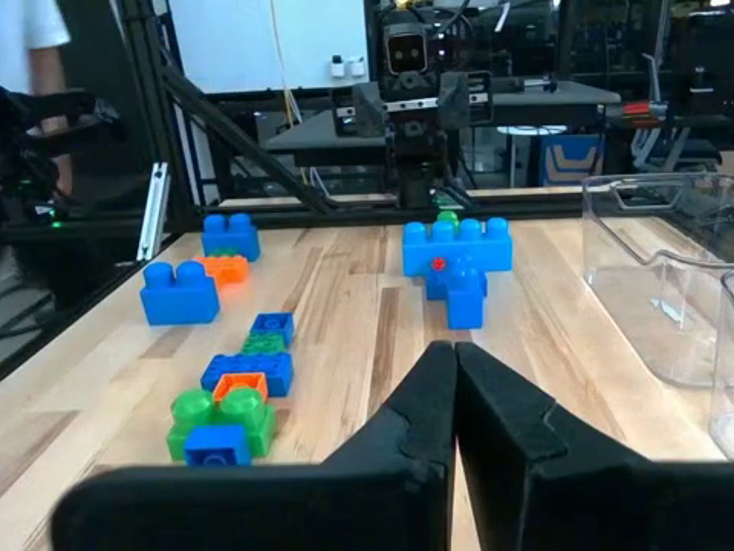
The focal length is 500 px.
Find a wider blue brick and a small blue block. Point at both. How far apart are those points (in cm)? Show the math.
Wider blue brick: at (230, 234), depth: about 63.3 cm
Small blue block: at (179, 299), depth: about 48.3 cm
Gap in the image plane: about 7.5 cm
Depth gap = 63.3 - 48.3 = 15.0 cm
Straight-line distance = sqrt(gap in the image plane^2 + depth gap^2) = sqrt(7.5^2 + 15.0^2) = 16.8 cm
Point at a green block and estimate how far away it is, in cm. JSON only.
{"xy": [260, 436], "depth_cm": 32.6}
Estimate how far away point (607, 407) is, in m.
0.36
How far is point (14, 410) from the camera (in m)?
0.38
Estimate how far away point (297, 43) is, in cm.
297.4
